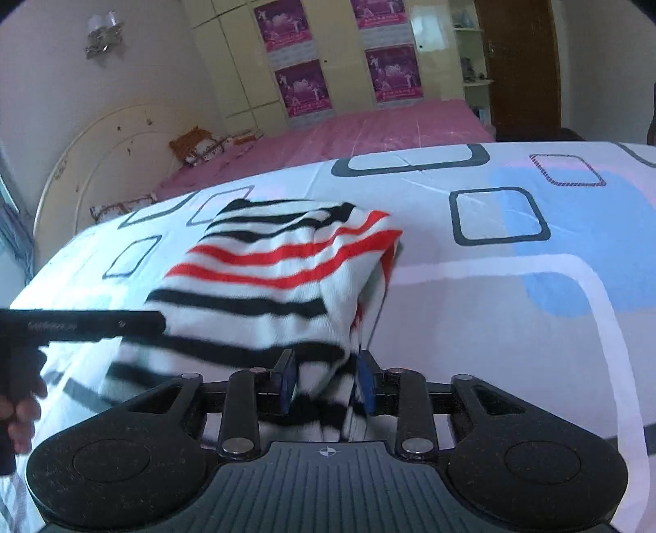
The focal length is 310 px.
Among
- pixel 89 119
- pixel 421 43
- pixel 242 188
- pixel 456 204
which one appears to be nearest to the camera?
pixel 456 204

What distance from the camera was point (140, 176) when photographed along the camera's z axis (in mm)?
1500

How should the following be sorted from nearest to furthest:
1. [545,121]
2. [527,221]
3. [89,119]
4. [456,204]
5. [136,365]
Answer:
1. [136,365]
2. [527,221]
3. [456,204]
4. [89,119]
5. [545,121]

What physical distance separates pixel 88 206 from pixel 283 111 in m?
1.757

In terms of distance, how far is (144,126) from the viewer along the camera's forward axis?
1491mm

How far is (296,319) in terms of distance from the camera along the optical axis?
0.197m

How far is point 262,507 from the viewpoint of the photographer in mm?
40

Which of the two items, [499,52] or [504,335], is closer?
[504,335]

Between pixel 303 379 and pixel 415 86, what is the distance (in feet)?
8.279

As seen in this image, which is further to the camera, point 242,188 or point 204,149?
point 204,149

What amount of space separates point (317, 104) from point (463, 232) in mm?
2403

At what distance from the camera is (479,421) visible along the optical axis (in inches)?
2.38

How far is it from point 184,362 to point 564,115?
365.5cm

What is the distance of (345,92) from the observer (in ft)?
6.911

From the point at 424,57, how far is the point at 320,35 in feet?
2.684

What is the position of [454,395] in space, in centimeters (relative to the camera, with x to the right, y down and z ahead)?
(3.7, 3.3, 8.0)

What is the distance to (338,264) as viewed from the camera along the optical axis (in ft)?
0.717

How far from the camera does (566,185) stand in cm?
29.5

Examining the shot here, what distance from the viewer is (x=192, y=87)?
74.80 inches

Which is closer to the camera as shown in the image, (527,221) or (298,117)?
(527,221)

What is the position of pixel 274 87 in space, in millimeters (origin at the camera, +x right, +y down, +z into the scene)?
(-440, -1639, 2140)

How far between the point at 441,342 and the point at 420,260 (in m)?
0.094

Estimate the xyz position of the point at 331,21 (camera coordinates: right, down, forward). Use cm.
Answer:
(2.5, -199.5, 168.9)
